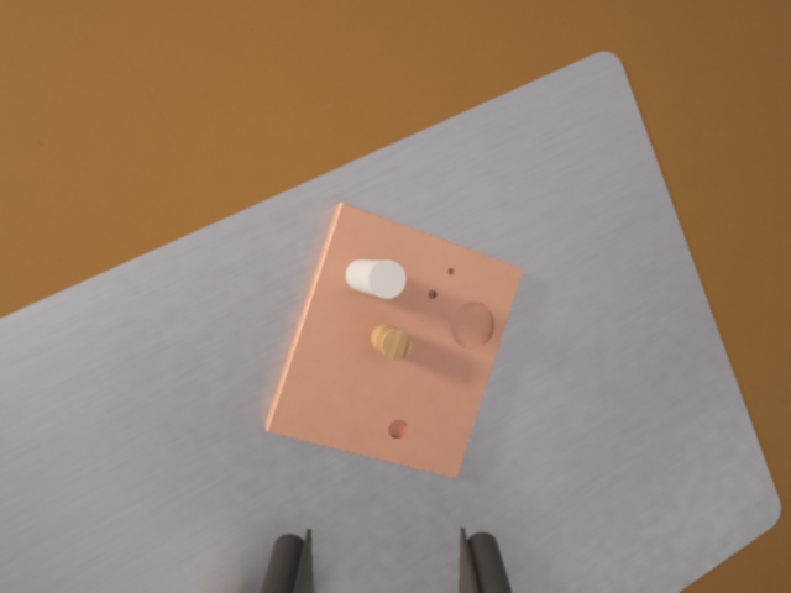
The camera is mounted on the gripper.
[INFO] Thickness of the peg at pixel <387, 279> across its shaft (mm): 19
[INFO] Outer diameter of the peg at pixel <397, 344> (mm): 17
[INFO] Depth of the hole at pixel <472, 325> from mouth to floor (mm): 3
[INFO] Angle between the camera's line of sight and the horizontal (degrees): 75
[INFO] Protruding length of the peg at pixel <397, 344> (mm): 30
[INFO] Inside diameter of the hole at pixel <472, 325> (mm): 31
